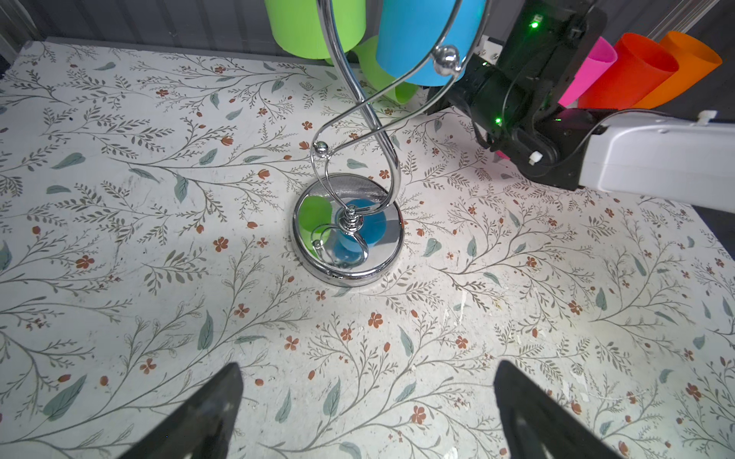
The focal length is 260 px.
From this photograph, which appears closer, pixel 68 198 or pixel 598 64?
pixel 68 198

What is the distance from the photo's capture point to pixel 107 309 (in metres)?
0.254

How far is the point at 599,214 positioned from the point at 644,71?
0.657 feet

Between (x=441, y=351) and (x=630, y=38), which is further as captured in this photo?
(x=630, y=38)

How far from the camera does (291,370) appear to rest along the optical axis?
26.1 cm

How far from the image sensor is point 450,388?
0.920ft

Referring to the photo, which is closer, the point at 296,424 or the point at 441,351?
the point at 296,424

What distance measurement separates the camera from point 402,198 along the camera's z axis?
1.246ft

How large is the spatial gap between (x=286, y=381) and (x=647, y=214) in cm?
63.9

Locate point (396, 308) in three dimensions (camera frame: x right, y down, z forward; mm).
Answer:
(33, 88, 308)

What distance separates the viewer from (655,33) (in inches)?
22.63

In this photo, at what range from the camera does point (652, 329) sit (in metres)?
0.358

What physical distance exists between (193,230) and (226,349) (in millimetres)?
136

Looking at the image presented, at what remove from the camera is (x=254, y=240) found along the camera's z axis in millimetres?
312

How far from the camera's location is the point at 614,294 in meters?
0.372

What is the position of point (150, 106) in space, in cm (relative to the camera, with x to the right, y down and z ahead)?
(-31.2, -16.6, 36.9)

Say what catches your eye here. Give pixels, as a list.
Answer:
- chrome wine glass rack [349,238]

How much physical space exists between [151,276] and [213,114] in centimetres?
23.4
